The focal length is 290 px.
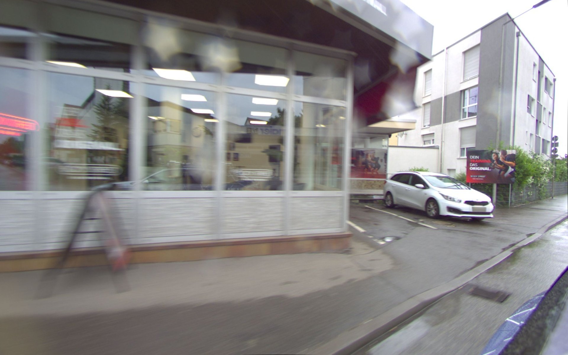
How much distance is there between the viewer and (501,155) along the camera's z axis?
1355 cm

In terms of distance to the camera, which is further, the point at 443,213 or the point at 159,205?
the point at 443,213

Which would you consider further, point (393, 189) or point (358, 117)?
point (393, 189)

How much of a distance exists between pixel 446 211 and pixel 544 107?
26867 millimetres

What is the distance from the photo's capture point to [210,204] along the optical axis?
4.30m

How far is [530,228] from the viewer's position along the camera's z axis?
26.3 feet

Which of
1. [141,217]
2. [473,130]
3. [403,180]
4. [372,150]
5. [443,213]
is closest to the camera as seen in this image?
[141,217]

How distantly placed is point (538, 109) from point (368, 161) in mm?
20417

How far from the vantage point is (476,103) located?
21.7 meters

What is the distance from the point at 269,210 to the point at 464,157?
23.0m

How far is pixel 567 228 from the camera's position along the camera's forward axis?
8.42 metres

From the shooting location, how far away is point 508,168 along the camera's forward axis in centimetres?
1347

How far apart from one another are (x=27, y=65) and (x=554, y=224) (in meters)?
12.5

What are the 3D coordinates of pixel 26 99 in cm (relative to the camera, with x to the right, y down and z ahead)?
(-535, -151, 620)

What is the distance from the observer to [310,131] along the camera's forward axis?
6.77 metres

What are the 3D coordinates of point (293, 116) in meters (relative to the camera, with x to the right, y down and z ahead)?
(0.21, -0.88, 4.66)

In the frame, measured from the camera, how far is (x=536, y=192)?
656 inches

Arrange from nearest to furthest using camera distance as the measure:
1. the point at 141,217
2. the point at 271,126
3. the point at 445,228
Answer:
the point at 141,217 → the point at 445,228 → the point at 271,126

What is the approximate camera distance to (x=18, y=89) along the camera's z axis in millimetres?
5999

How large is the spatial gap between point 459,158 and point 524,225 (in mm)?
16509

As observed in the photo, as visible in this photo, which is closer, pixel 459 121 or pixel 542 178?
pixel 542 178

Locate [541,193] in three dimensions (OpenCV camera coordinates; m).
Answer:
(15.36, 1.07, 17.28)

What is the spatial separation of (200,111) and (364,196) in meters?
7.95
